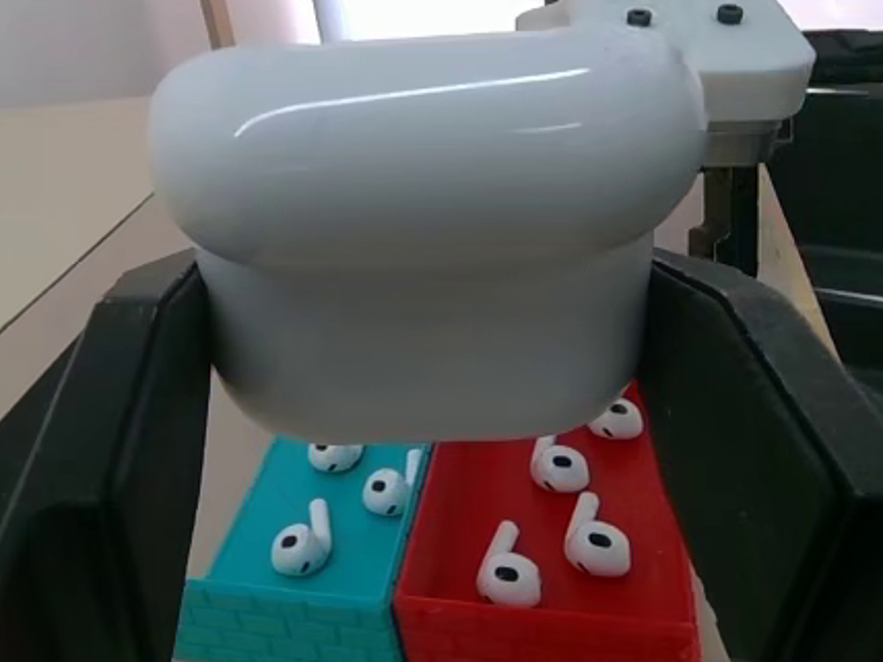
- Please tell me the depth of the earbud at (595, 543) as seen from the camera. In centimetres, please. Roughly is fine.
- about 23 centimetres
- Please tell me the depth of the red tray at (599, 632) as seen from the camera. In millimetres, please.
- about 184 millimetres
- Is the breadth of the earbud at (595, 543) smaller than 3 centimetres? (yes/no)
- yes
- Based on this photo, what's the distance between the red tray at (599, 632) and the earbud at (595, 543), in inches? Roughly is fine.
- about 2 inches
